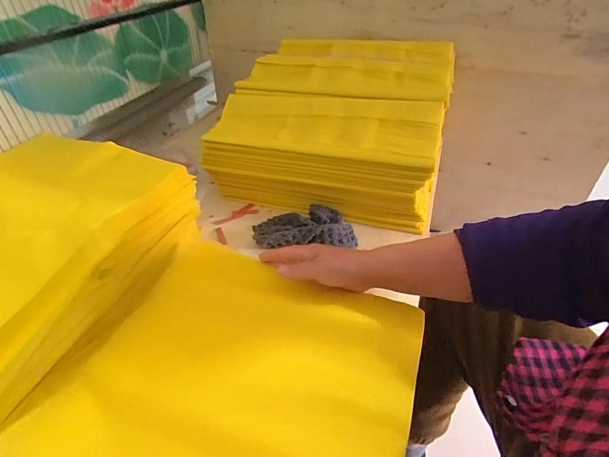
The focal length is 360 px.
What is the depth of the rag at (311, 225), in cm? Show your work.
Endpoints: (252, 228), (352, 227)
True size ≈ 16.2 cm
Size in pixels = √((352 - 252)² + (228 - 227)²) = 100 px
Distance = focal length × true size / size in pixels = 360 × 16.2 / 100 = 58.3 cm
